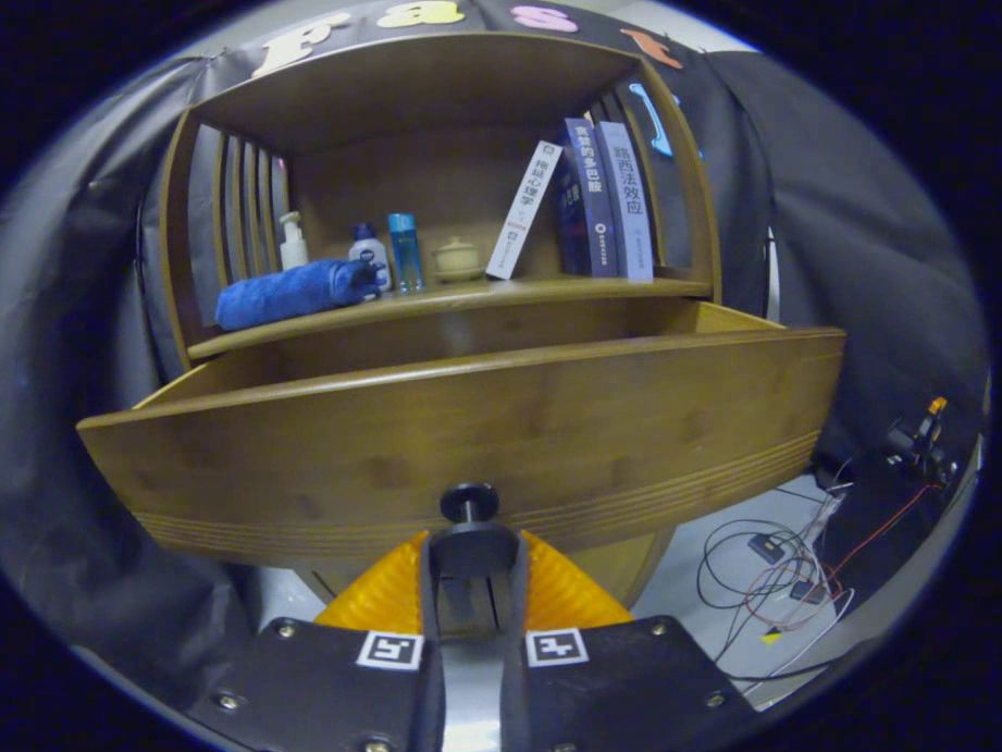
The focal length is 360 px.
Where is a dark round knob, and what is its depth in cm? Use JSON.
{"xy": [472, 498], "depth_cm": 15.9}
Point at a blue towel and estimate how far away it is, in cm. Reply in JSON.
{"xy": [326, 284], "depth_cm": 30.5}
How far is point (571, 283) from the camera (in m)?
0.317
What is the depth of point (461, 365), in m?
0.138
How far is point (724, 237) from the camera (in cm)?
61.8
